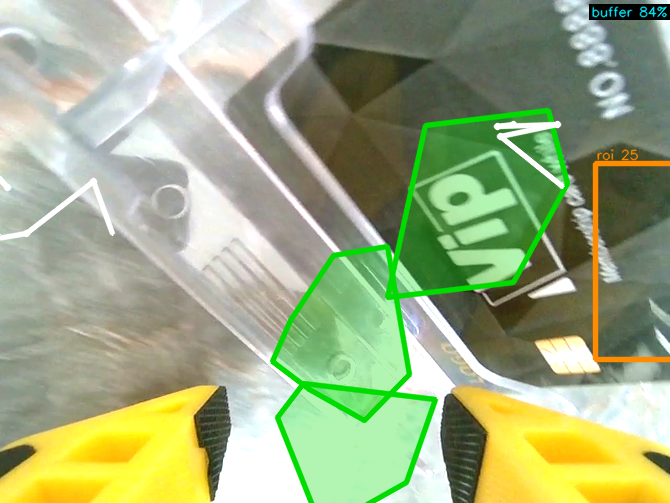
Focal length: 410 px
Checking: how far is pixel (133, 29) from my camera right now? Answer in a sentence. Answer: The depth is 8.3 cm.
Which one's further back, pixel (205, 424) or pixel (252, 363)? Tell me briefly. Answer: Farther: pixel (252, 363)
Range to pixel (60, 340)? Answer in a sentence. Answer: I'd say 8.2 cm.
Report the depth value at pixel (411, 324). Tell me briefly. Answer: About 12.2 cm from the camera.
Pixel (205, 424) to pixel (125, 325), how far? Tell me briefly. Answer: Roughly 2.7 cm in a straight line.
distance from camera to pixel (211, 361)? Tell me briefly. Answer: Estimated at 9.7 cm.
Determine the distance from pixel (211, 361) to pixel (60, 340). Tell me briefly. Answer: 3.1 cm or so.
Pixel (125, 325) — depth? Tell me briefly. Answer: 8.8 cm or so.
